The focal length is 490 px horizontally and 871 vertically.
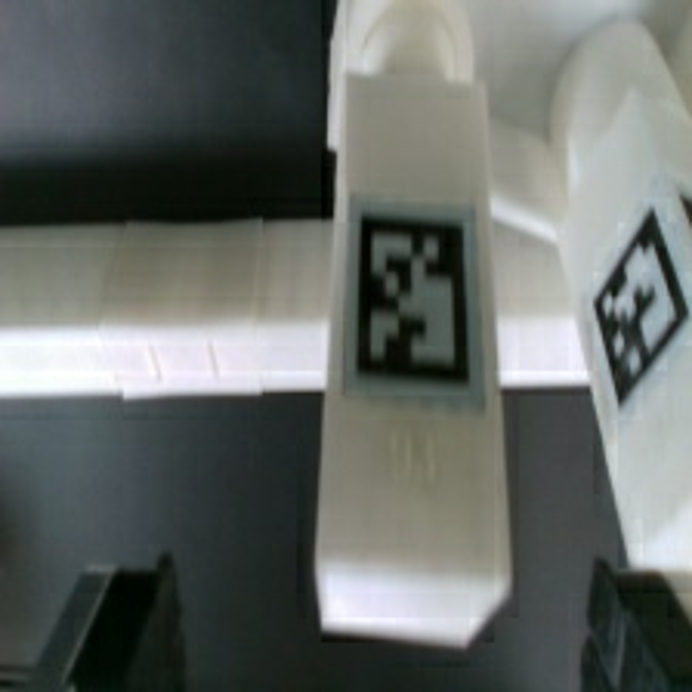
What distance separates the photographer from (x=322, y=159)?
0.550 ft

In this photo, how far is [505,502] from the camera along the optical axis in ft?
0.257

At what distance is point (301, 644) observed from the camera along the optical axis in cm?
32.2

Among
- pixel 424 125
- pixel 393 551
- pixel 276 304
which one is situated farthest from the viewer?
pixel 276 304

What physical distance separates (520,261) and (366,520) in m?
0.109

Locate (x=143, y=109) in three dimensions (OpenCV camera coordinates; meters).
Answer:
(-0.067, -0.042, 0.159)

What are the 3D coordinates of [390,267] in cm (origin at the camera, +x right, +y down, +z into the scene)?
(0.7, -0.8, 8.9)

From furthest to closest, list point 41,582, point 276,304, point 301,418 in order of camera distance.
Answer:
point 41,582, point 301,418, point 276,304

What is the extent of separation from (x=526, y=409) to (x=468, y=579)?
0.165 meters

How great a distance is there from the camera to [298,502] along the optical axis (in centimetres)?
25.5

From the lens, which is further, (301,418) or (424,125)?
(301,418)

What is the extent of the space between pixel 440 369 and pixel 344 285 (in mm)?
19

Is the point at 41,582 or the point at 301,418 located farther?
the point at 41,582

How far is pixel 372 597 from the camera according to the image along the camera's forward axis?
0.251ft

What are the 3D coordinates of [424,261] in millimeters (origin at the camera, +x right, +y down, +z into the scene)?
(14, -8, 89)

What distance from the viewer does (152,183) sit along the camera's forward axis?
0.171 m

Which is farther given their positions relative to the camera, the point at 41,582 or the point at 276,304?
the point at 41,582

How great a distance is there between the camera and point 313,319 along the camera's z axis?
15.9cm

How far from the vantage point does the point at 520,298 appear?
15.9cm

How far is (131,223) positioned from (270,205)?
0.051 metres

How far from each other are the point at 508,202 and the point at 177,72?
0.103 metres

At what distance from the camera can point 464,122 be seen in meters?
0.098

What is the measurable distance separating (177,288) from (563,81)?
0.129 m
